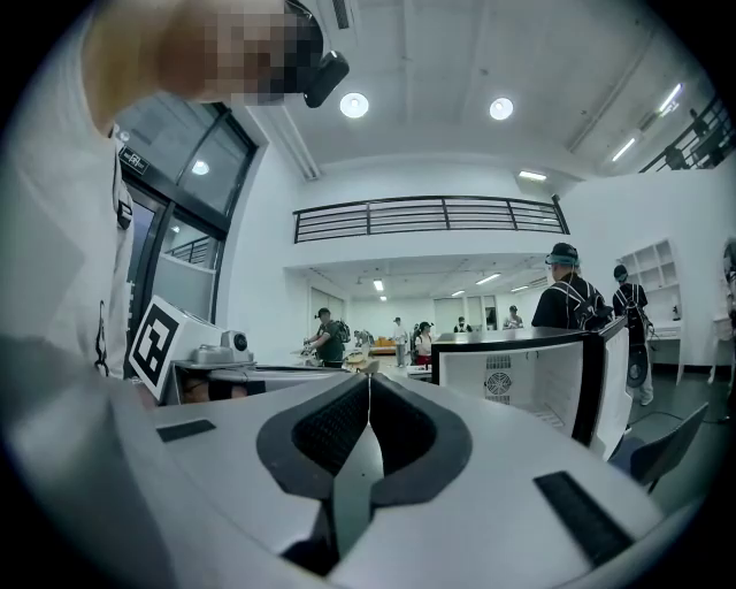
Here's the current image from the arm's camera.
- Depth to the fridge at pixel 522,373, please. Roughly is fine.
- 46 cm
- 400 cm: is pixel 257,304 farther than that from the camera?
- nope
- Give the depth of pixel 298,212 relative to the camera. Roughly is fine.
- 348 cm
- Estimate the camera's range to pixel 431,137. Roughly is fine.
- 275 cm
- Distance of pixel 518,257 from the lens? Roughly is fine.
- 282 cm
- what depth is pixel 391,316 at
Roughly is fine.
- 542 cm
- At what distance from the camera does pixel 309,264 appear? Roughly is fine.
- 319 cm
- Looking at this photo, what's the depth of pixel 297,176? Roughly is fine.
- 343 cm
